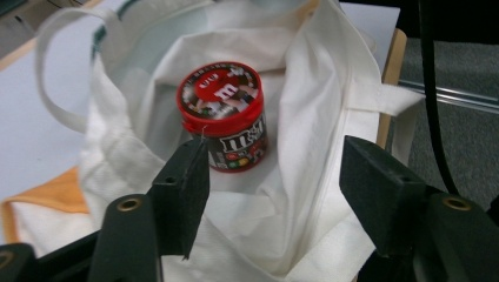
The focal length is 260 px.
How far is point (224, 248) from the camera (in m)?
0.114
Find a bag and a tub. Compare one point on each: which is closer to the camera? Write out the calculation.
Bag: at (306, 100), depth ≈ 19.8 cm
Tub: at (224, 115), depth ≈ 17.3 cm
Compare the depths: 17.3 < 19.8
Closer: tub
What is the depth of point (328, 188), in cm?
18.1
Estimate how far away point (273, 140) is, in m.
0.245
